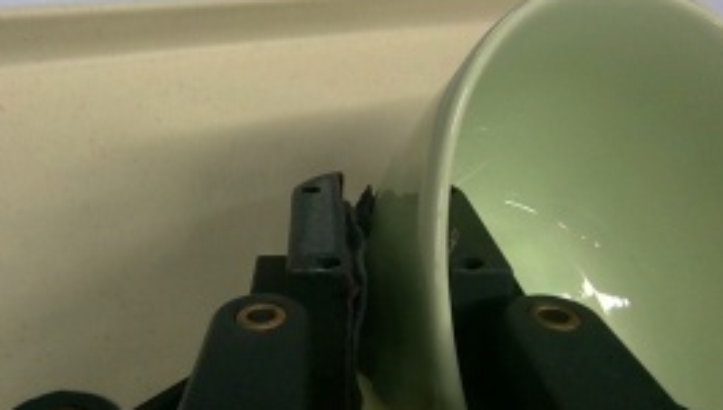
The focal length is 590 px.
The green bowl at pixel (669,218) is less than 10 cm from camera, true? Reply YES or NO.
NO
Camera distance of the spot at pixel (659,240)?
17.8 cm
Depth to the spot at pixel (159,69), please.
15.2 cm
